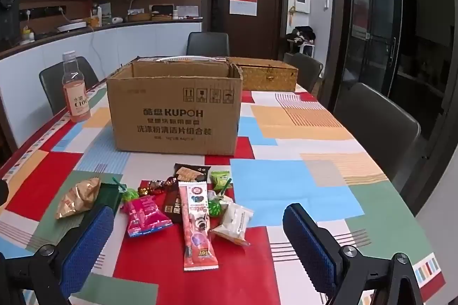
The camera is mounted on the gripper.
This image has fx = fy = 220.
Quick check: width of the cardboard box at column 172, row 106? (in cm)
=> Approximately 22.7 centimetres.
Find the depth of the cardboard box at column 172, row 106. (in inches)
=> Its depth is about 14.0 inches.
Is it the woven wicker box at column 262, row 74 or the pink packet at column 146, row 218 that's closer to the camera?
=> The pink packet is nearer.
